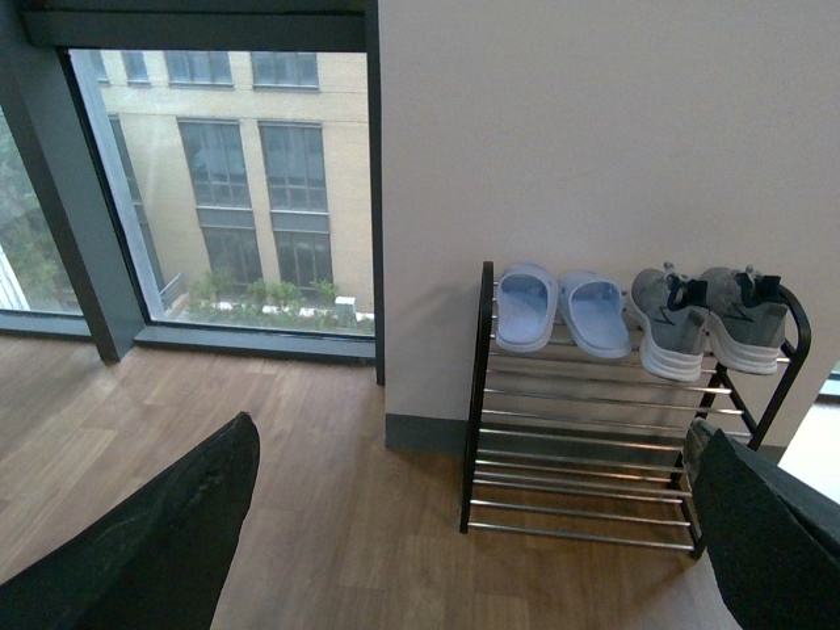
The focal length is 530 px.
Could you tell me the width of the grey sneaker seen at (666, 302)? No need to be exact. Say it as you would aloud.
One hundred eight millimetres
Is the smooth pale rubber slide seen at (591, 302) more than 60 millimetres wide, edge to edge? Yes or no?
Yes
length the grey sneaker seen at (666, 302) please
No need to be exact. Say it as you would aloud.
One hundred seventy millimetres
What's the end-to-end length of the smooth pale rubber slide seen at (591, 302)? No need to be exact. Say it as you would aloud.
One hundred forty-three millimetres
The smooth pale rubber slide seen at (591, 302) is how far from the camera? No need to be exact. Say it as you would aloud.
Eight hundred fifty millimetres
